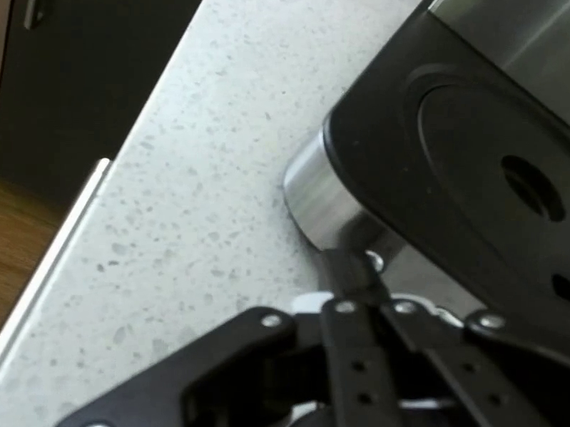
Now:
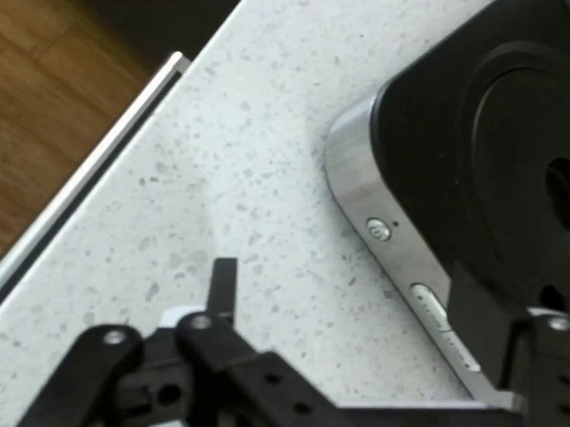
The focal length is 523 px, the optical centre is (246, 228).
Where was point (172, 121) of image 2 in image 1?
[119, 199]
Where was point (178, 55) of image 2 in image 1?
[106, 159]
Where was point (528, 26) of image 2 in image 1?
[431, 51]
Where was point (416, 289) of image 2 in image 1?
hidden
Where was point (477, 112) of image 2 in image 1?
[419, 126]
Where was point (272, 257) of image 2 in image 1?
hidden
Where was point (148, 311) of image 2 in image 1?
hidden
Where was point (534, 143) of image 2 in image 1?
[480, 146]
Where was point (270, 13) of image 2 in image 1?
[190, 85]
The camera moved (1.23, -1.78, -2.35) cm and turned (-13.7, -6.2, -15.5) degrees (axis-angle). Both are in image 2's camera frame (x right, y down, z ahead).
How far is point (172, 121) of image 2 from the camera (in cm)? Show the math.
Match in image 1: (119, 199)
Lens distortion: small
With the camera's turn undone = (119, 199) rotated by (13.7, 6.2, 15.5) degrees = (202, 46)
Disparity in y = 46 - 121 = -75 px
Pixels from centre = 46 - 228 = -182 px
Depth = (focal length * move down - pixels from centre * move ahead) / disparity = (523 * (-1.78) - (-182) * (-2.35)) / (-75) = (-930.94 - 427.7) / (-75) = -1358.64 / (-75) = 18.1 cm
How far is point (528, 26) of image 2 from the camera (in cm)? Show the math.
Match in image 1: (431, 51)
Lens distortion: small
With the camera's turn undone = (431, 51) rotated by (13.7, 6.2, 15.5) degrees = (589, -39)
Disparity in y = -39 - 26 = -65 px
Pixels from centre = -39 - 228 = -267 px
Depth = (focal length * move down - pixels from centre * move ahead) / disparity = (523 * (-1.78) - (-267) * (-2.35)) / (-65) = (-930.94 - 627.45) / (-65) = -1558.39 / (-65) = 24.0 cm
